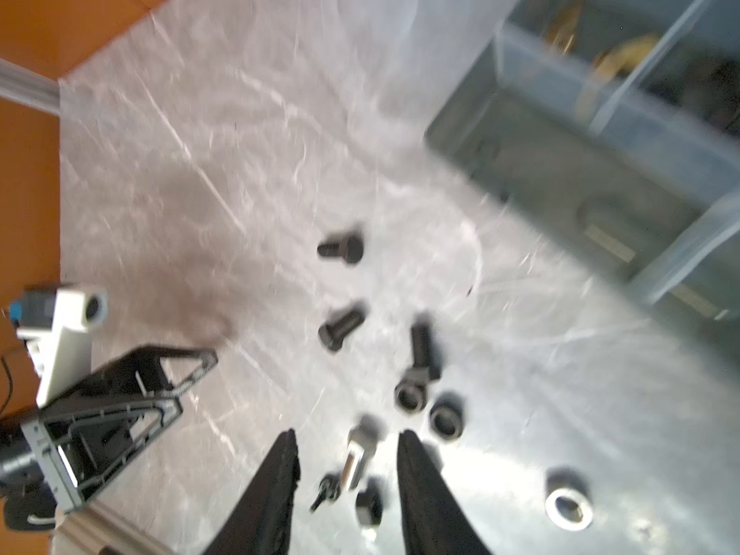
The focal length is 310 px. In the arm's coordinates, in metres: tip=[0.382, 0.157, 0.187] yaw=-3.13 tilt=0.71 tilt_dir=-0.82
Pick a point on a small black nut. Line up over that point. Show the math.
Small black nut: at (370, 509)
Spot straight below the gripper: (453, 345)
Gap right in the image ≈ -0.063 m
Gap up in the image ≈ -0.128 m
Image right, in the arm's axes = (cos(yaw), sin(yaw)) = (cos(-3.13), sin(-3.13)) = (-1.000, -0.012)
Image up, in the arm's axes = (-sin(yaw), cos(yaw)) = (0.012, -1.000)
Move = gap right × image right + gap up × image up = -0.063 × (-1.000, -0.012) + (-0.128) × (0.012, -1.000) = (0.061, 0.129) m
New position = tip + move = (0.382, 0.157) + (0.061, 0.129) = (0.443, 0.286) m
Length of the move = √(0.061² + 0.129²) = 0.143 m
Lined up before the move (within 0.02 m)? 0.143 ≥ 0.02, so no
